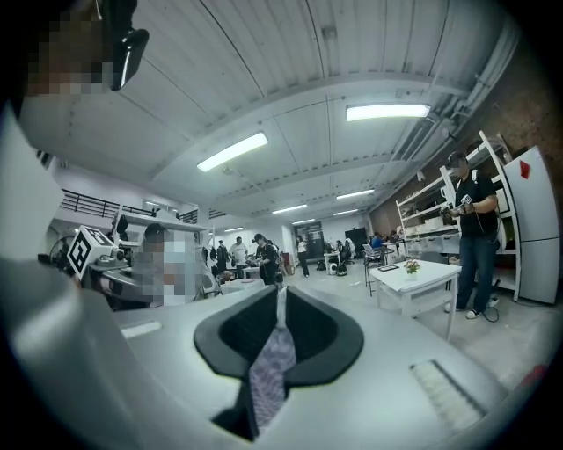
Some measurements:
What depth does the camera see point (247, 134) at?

68.3 in

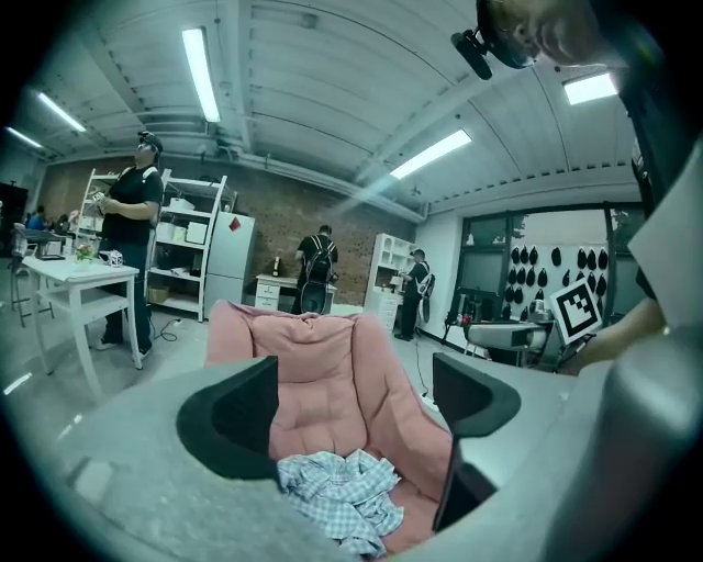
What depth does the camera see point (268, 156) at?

81.0 in

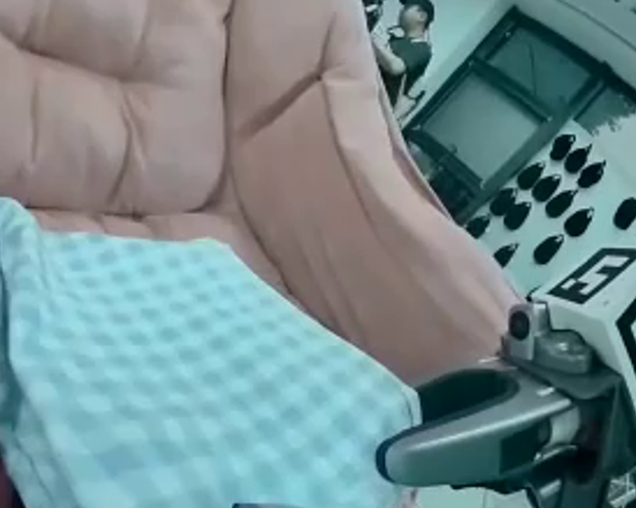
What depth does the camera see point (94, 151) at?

10.8 in

